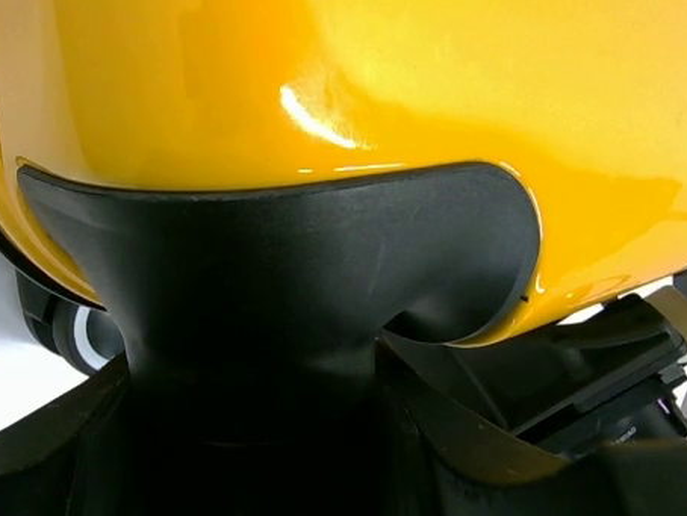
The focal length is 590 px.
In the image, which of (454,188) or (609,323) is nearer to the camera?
(454,188)

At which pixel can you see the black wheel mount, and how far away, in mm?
(264, 261), 83 mm

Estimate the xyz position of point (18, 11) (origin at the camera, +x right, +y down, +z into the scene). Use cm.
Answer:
(-4.1, -3.1, 7.3)

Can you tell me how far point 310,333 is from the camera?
0.09 meters

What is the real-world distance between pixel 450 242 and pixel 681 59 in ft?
0.16

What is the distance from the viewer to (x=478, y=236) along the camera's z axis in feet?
0.32

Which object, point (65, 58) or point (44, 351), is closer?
point (65, 58)

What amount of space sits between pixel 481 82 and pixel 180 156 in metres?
0.04

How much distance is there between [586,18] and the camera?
90mm

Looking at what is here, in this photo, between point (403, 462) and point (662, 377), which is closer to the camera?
point (403, 462)

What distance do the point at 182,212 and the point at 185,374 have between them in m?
0.03

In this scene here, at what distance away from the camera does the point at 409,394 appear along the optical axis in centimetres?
10.6

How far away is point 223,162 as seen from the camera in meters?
0.08

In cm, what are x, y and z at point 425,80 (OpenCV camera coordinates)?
(1.1, -2.4, 8.2)

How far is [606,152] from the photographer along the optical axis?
0.335ft

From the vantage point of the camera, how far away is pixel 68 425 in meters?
0.08

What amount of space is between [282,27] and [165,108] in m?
0.02

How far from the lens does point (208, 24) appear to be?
0.225 ft
